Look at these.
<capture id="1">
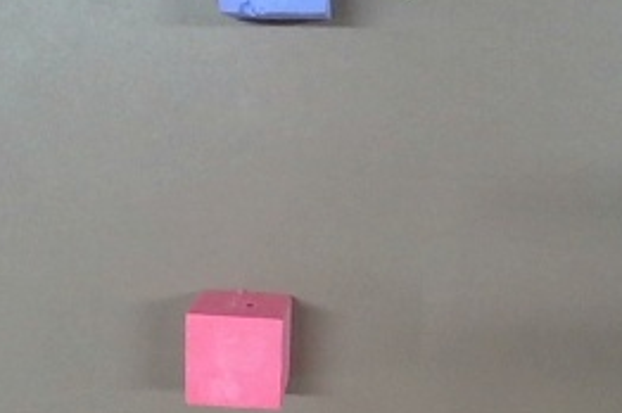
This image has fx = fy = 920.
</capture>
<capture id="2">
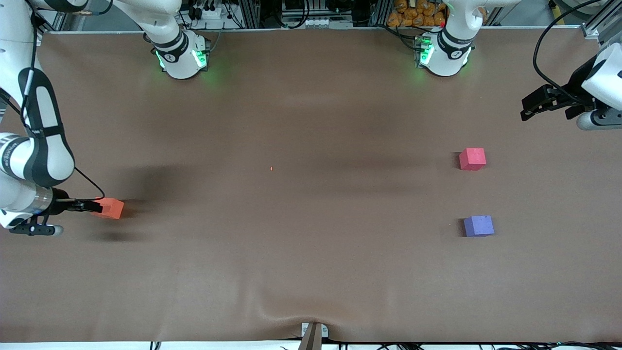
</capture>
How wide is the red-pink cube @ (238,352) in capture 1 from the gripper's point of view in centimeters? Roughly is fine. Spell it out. seven centimetres
